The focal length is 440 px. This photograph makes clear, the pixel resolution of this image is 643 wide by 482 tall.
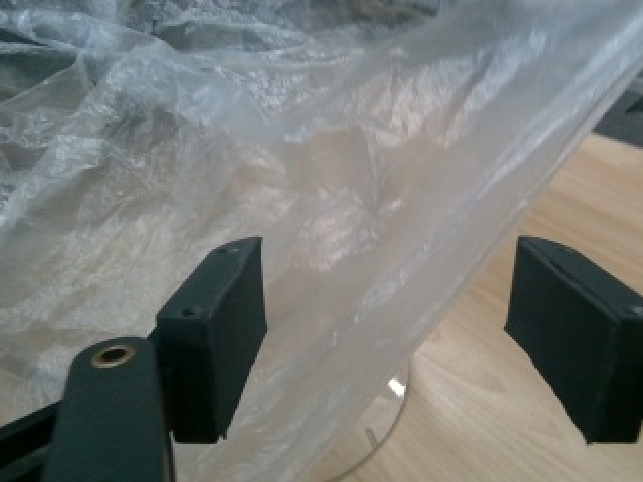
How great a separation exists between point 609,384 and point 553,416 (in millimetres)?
198

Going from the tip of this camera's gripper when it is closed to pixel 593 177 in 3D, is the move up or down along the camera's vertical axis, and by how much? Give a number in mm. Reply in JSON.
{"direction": "up", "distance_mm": 58}

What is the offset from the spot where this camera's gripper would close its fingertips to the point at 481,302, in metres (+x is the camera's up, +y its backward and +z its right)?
(-0.036, -0.180, 0.093)

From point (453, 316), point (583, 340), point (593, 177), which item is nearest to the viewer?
point (583, 340)

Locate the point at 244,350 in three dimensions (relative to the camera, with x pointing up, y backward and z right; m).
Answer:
(-0.022, -0.091, -0.016)

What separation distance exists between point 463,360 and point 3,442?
247 mm

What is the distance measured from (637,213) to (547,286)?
29.5cm

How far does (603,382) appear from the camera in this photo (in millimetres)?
67

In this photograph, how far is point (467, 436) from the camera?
23.7 cm

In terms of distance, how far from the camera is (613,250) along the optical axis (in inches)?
11.43

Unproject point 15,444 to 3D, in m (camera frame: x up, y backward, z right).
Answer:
(-0.029, -0.065, -0.043)

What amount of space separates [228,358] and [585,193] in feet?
1.127

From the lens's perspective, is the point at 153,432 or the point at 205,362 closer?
the point at 153,432

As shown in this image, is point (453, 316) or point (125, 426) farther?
point (453, 316)

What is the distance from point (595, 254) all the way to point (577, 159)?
0.355 feet

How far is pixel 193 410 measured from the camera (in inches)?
2.93

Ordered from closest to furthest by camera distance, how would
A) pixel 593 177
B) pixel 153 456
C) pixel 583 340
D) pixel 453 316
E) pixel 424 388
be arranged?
pixel 153 456
pixel 583 340
pixel 424 388
pixel 453 316
pixel 593 177

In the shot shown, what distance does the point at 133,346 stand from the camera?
0.070 m

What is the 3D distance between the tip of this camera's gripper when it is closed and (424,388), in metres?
0.178

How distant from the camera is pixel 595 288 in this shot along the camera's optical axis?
0.233 ft

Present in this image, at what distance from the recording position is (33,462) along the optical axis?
0.061 meters

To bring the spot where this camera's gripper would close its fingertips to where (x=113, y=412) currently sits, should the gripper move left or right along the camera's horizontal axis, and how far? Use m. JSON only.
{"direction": "left", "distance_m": 0.043}

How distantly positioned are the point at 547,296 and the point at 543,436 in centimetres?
18.8

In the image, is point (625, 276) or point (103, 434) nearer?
point (103, 434)

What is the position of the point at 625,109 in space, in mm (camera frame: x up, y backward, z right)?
(428, -1342, 989)

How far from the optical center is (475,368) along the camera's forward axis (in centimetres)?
26.2

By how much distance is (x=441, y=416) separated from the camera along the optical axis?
0.248 meters
